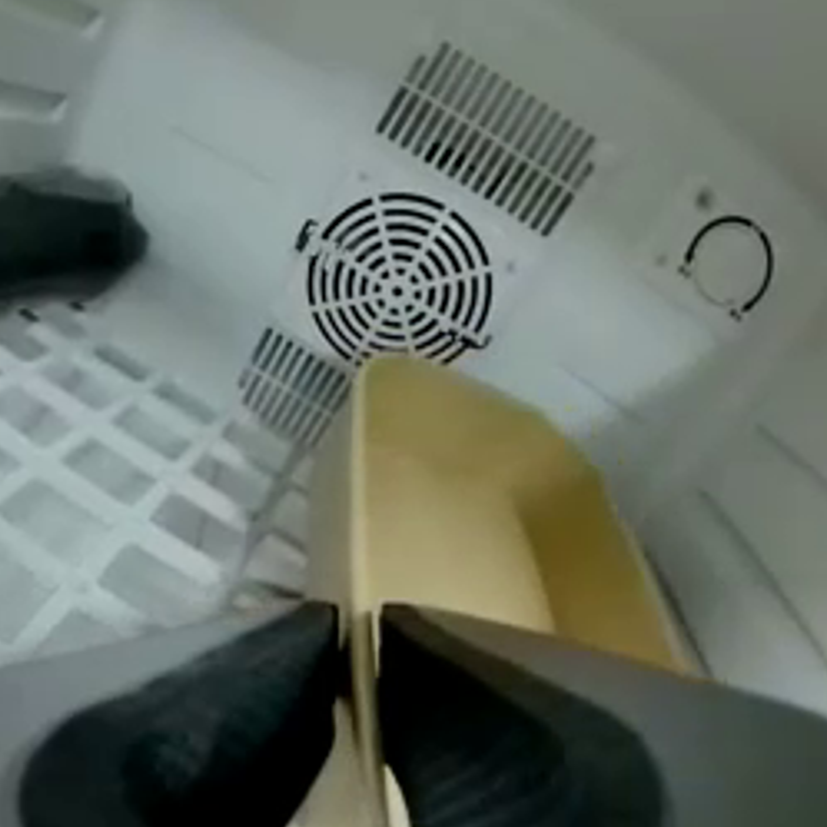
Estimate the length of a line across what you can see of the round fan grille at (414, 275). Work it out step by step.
Actual size: about 8.6 cm
Edge pixels: (303, 275), (493, 275)
Size in the image = 493 - 303 = 190 px
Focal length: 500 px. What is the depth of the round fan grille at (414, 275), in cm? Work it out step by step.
Depth = focal length * actual size / size in the image = 500 * 8.6 / 190 = 22.6 cm
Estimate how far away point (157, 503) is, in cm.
16.4
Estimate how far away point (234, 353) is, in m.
0.246
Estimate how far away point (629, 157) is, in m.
0.192
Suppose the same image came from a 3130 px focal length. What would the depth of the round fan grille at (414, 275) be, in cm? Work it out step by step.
Depth = focal length * actual size / size in the image = 3130 * 8.6 / 190 = 141.7 cm
